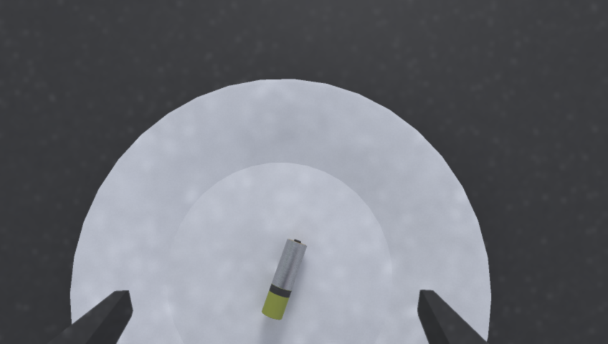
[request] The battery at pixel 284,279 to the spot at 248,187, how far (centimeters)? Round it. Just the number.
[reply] 7
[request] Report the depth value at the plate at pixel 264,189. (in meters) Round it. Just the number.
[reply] 0.26
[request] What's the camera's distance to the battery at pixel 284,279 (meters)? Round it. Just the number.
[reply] 0.23
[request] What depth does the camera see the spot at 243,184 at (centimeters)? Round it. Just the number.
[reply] 26
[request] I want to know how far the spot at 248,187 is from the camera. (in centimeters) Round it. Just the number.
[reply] 26
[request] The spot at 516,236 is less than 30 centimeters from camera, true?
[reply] Yes.
